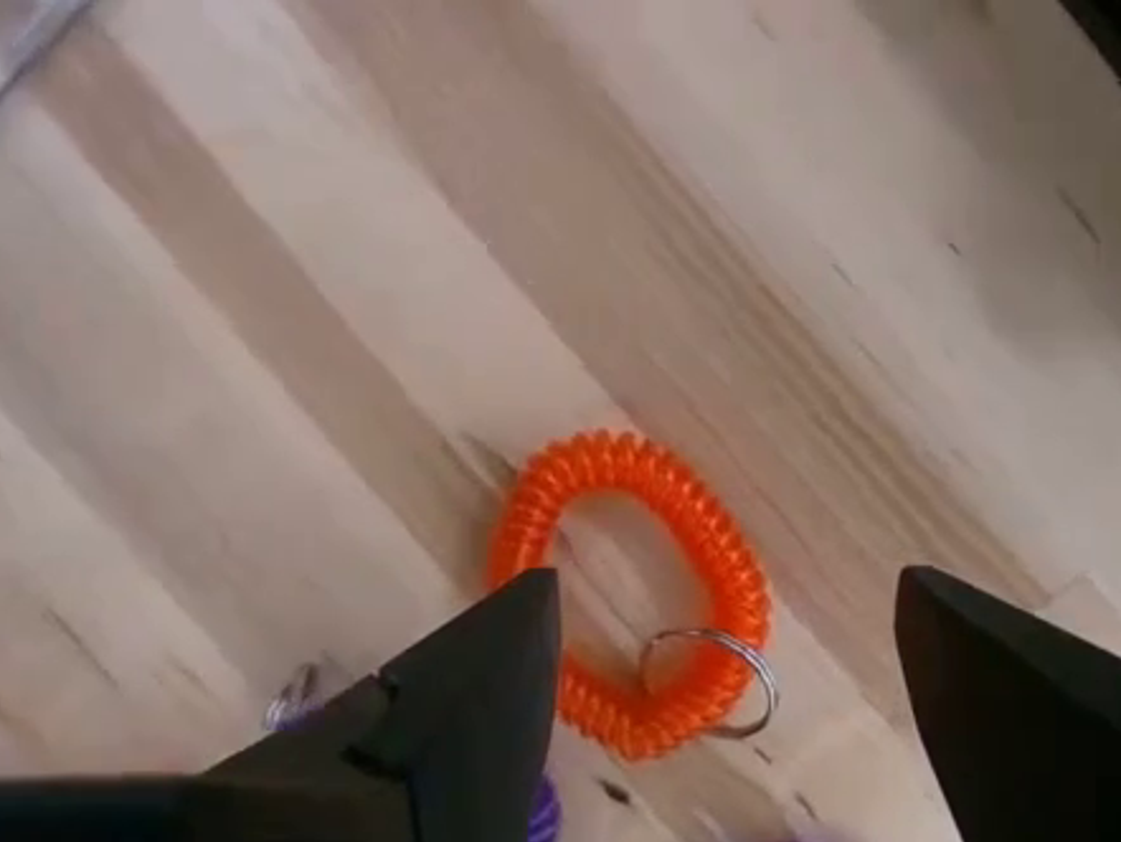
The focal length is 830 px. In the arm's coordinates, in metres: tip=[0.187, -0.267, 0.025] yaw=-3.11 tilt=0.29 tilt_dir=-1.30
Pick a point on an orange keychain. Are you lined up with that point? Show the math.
Orange keychain: pixel (625, 597)
Spot straight below the gripper: (739, 545)
Error right in the picture ≈ -0.021 m
Error up in the picture ≈ -0.011 m
Picture right, in the arm's axes = (cos(yaw), sin(yaw)) = (cos(-3.11), sin(-3.11)) = (-1.000, -0.032)
Picture up, in the arm's axes = (-sin(yaw), cos(yaw)) = (0.032, -1.000)
Move = error right · picture right + error up · picture up = -0.021 · (-1.000, -0.032) + (-0.011) · (0.032, -1.000) = (0.021, 0.012) m
New position = tip + move = (0.187, -0.267) + (0.021, 0.012) = (0.208, -0.255) m
Length of the move = √(0.021² + 0.012²) = 0.024 m
Lined up (within 0.02 m)? 0.024 ≥ 0.02, so no
